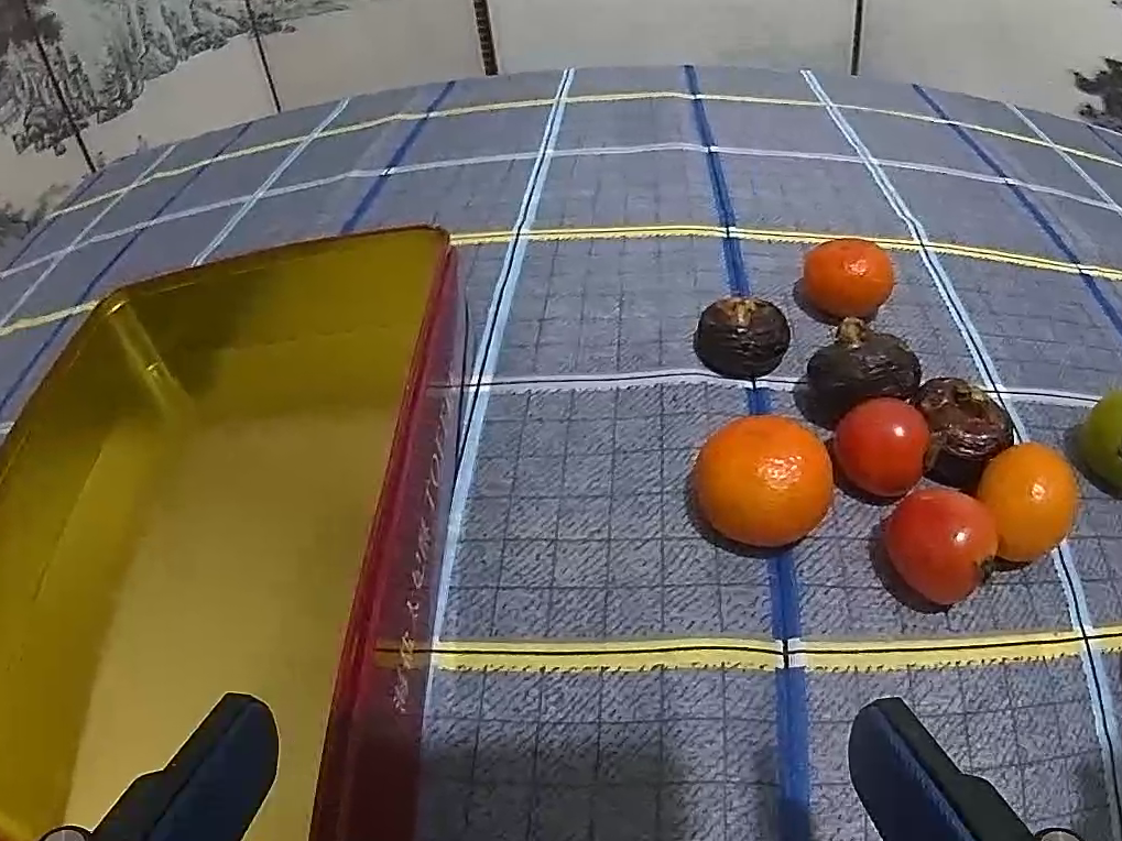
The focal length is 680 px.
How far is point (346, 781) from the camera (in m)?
0.12
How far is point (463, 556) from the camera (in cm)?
20.6
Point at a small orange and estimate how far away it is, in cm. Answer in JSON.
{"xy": [849, 276], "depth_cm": 24.0}
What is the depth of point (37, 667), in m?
0.19
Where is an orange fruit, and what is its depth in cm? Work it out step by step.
Pixel: (764, 476)
Edge pixels: (763, 415), (763, 547)
Span in the image = 547 - 415 = 132 px
Real span ≈ 3.7 cm
Depth = focal length × real span / span in the image = 680 × 3.7 / 132 = 19.1 cm
